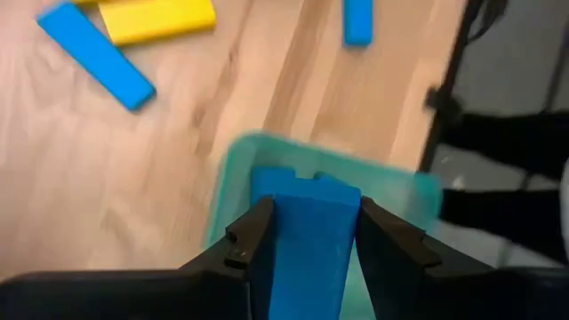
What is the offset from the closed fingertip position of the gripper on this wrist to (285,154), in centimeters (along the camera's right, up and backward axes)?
(-1.1, 2.7, -15.7)

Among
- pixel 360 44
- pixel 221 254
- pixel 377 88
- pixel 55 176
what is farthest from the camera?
pixel 377 88

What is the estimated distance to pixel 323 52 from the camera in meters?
0.273

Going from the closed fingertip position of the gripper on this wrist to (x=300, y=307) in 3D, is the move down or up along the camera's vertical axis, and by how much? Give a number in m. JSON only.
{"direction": "down", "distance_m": 0.036}

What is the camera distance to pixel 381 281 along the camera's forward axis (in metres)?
0.078

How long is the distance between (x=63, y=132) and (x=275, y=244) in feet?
0.642

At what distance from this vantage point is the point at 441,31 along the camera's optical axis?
12.81 inches

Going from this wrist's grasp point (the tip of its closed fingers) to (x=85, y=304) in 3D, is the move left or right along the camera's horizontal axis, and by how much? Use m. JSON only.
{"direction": "left", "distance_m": 0.036}

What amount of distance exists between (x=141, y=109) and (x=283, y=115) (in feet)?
0.381

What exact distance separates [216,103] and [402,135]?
0.201 m

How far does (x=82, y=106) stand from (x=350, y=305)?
293mm

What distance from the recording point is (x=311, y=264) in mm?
103

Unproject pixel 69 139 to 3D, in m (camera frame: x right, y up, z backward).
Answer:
(-0.156, 0.017, -0.204)

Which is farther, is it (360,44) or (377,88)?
(377,88)

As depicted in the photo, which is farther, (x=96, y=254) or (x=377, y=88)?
(x=377, y=88)

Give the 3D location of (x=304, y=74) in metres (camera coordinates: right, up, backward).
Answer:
(0.016, 0.082, -0.267)

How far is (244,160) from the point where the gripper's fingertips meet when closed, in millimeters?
152

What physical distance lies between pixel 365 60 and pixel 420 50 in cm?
7.5

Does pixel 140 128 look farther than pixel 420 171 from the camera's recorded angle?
No

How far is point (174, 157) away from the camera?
231 mm

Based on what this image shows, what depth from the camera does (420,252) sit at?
64mm

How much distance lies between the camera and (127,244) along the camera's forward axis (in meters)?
0.223

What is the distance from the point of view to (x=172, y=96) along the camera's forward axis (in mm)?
227

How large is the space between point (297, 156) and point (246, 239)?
0.202 meters

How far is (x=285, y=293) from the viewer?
0.108 m

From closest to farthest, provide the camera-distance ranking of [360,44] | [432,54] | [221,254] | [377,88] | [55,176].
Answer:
[221,254] < [55,176] < [360,44] < [377,88] < [432,54]

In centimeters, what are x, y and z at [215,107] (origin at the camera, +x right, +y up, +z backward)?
(-6.0, 4.6, -24.0)
